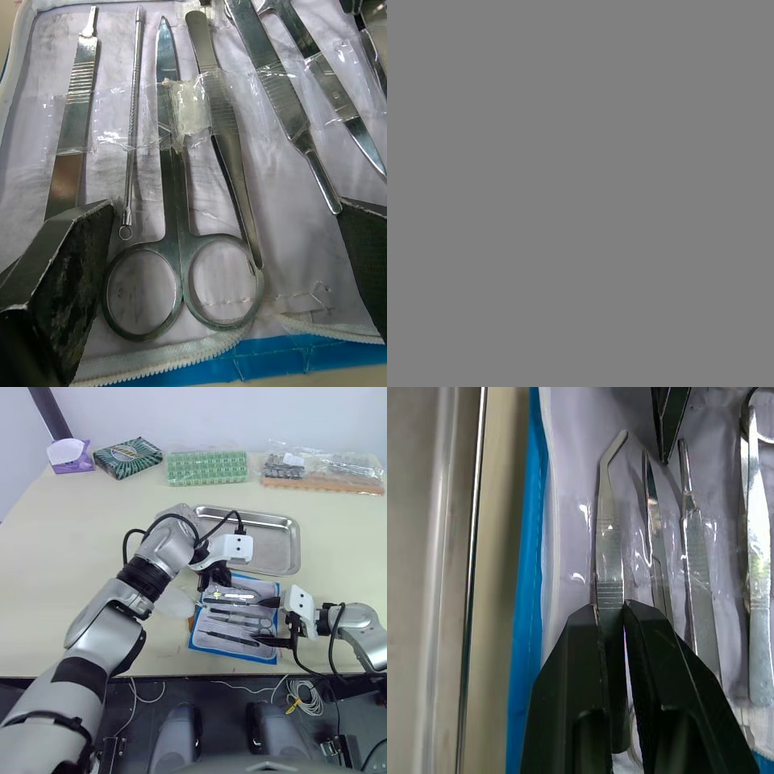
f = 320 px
Give the depth of the surface at 233,67 relative to the camera. Give it in cm. Number only. 13.1
How far from the surface at 229,212 is the surface at 233,67 (cm)? Number only. 6.4
The surface at 192,364 or the surface at 350,16: which one is nearer the camera? surface at 192,364
Next, the distance between the surface at 192,364 and the surface at 282,82. Give it in cm. Number only. 10.6
Of the two, the surface at 229,212 and the surface at 282,82, which one is farther back? surface at 282,82
what is distance between the surface at 17,205 and the surface at 106,262
Give it in cm. Number only. 3.6
